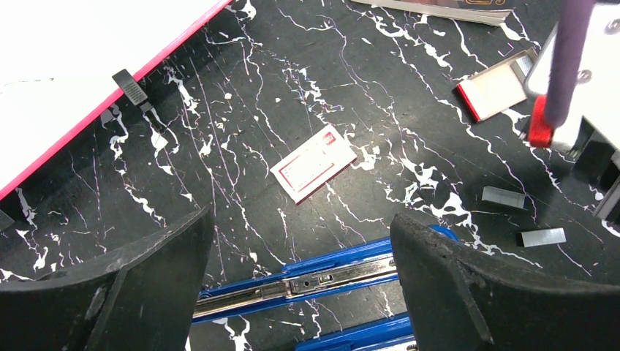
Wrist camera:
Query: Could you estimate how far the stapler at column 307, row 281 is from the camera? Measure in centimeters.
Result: 25.1 cm
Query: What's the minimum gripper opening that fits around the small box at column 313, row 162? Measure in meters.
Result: 0.039 m
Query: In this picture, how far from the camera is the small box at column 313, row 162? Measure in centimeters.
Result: 27.8 cm
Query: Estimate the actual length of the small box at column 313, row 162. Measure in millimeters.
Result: 68 mm
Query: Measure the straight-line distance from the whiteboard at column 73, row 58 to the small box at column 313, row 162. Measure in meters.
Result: 0.208 m
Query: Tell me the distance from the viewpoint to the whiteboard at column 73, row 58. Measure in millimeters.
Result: 245 mm
